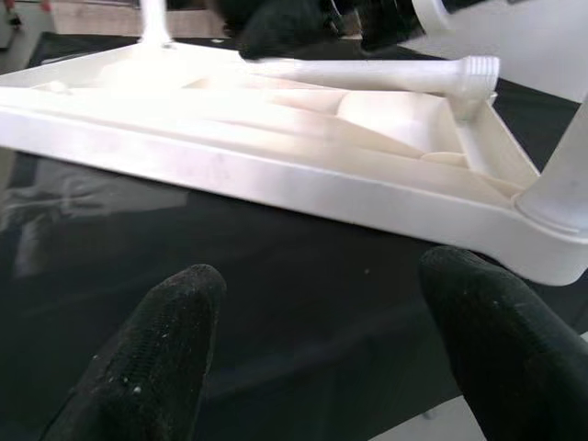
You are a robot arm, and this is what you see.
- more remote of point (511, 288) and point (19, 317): point (19, 317)
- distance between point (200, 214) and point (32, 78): 23.5 cm
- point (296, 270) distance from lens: 21.3 cm
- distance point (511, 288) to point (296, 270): 15.0 cm
